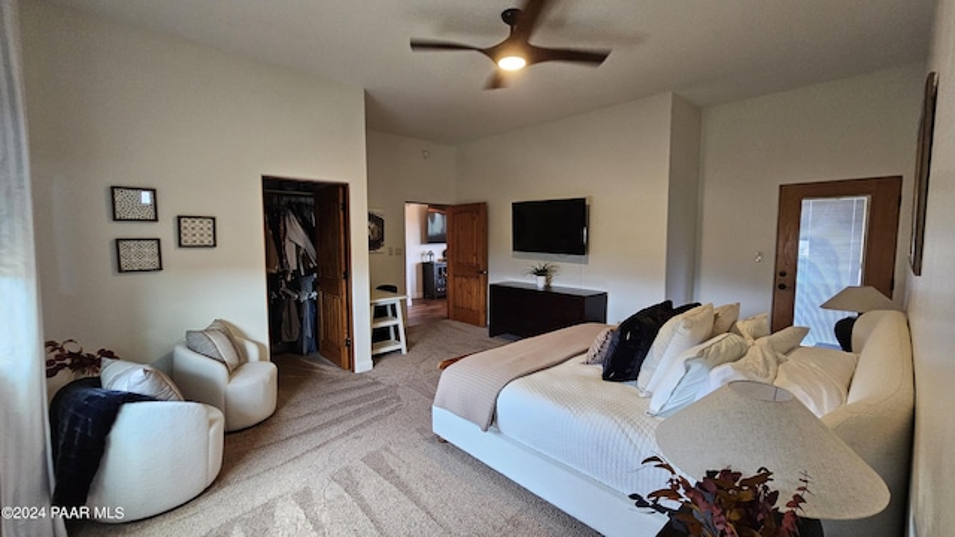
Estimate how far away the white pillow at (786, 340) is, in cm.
236.7
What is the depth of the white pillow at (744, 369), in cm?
176.8
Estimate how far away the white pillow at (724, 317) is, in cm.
241.7
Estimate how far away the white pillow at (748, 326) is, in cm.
252.5
